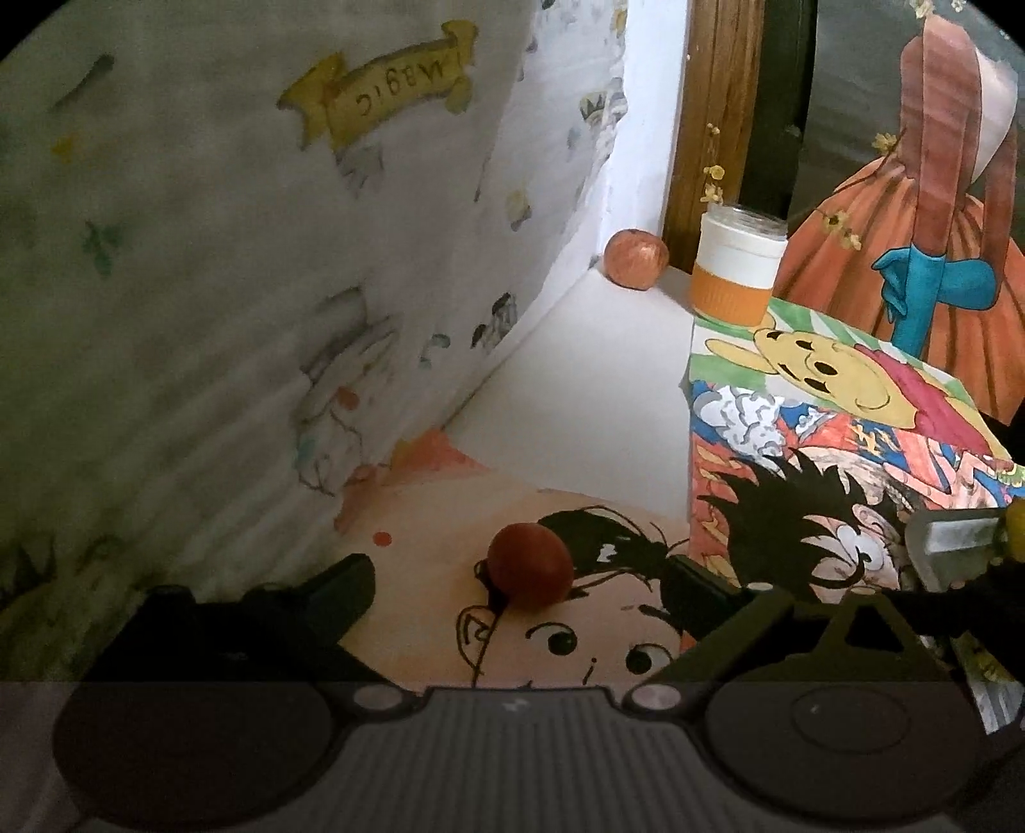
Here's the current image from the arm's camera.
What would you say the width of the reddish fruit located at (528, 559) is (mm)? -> Approximately 30 mm.
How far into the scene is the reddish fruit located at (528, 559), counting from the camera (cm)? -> Approximately 15.6 cm.
